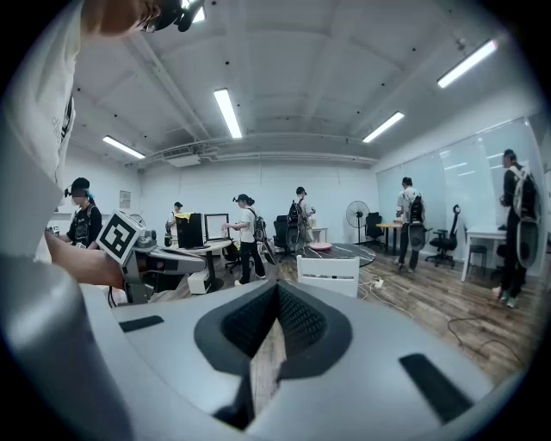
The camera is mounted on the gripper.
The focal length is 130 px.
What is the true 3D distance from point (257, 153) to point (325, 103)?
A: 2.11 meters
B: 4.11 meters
A
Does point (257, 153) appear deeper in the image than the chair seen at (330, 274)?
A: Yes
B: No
A
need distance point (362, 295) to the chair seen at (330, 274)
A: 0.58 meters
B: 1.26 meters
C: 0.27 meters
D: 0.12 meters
B
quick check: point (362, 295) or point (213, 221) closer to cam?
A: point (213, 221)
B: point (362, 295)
B
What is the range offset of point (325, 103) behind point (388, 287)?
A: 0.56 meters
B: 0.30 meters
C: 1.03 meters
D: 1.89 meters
C
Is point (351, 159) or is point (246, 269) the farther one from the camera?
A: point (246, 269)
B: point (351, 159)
B
